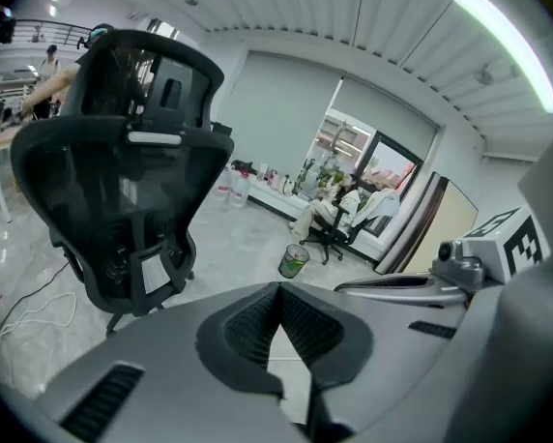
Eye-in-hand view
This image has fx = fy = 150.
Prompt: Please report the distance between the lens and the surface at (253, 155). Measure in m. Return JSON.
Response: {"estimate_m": 2.41}

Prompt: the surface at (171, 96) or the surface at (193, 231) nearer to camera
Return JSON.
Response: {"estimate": "surface at (171, 96)"}

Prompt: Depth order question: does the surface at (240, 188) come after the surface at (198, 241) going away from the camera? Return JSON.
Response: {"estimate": true}

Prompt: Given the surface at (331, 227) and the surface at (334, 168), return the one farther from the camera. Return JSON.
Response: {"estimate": "surface at (334, 168)"}

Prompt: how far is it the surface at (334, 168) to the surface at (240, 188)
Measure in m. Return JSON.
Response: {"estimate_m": 1.54}

